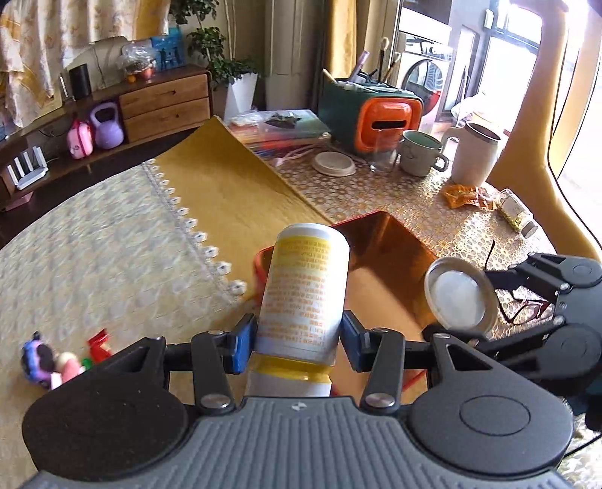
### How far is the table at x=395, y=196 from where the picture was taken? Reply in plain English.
From the lens, the table at x=395, y=196 is about 47.5 centimetres away.

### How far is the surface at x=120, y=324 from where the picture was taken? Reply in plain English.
From the lens, the surface at x=120, y=324 is about 27.4 centimetres away.

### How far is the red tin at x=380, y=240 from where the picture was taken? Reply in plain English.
From the lens, the red tin at x=380, y=240 is about 35.8 centimetres away.

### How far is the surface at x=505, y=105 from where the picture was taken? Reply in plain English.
From the lens, the surface at x=505, y=105 is about 185.8 centimetres away.

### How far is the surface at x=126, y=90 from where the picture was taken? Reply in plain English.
From the lens, the surface at x=126, y=90 is about 109.5 centimetres away.

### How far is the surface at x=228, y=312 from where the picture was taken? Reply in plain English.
From the lens, the surface at x=228, y=312 is about 29.9 centimetres away.

